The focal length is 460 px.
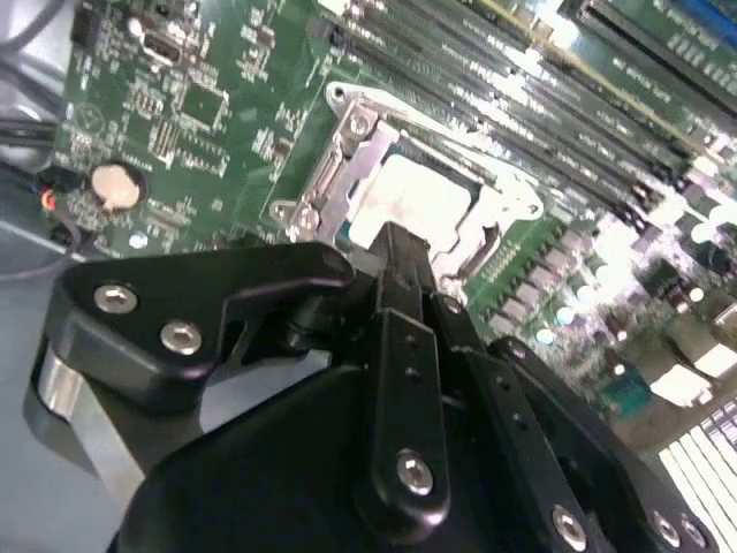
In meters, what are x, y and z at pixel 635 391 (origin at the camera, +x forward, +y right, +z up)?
(0.239, 0.142, -0.062)

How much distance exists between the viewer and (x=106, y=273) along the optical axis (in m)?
0.076

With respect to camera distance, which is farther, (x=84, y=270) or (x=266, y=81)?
(x=266, y=81)

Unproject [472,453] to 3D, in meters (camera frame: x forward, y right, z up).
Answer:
(0.084, 0.020, -0.033)

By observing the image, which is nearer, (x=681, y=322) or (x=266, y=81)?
(x=266, y=81)

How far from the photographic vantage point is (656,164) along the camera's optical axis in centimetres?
18.3

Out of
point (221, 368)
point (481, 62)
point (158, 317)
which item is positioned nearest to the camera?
point (158, 317)

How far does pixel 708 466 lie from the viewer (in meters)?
0.198

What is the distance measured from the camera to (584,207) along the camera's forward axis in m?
0.197

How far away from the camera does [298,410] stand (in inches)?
2.97

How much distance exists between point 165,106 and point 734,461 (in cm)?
27.9

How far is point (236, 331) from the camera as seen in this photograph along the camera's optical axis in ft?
0.317

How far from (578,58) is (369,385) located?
15.1 centimetres

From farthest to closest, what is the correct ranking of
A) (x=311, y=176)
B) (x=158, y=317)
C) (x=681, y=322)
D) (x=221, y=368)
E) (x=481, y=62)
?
(x=681, y=322), (x=311, y=176), (x=481, y=62), (x=221, y=368), (x=158, y=317)

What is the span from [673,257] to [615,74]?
0.092m

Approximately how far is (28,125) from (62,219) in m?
0.048

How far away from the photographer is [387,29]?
163 millimetres

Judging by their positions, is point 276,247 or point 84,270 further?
point 276,247

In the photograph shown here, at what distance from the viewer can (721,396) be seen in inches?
8.10

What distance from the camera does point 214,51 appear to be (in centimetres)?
17.1

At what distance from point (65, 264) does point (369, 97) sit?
15.5cm

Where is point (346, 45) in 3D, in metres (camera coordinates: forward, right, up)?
(0.167, -0.008, 0.084)

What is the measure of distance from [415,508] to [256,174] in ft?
0.536
